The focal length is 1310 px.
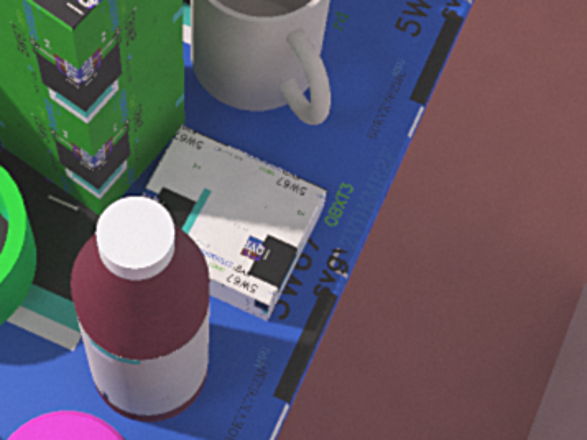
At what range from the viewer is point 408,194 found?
1.705 meters

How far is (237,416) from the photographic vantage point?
0.668 meters

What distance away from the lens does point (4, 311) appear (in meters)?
0.668

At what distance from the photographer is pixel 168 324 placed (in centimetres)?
54.3

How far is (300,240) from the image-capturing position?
2.229ft

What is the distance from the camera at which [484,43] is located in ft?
5.910

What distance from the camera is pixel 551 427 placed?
56.71 inches

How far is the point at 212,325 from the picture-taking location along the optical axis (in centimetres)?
68.6

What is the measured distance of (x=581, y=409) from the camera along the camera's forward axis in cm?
130.3
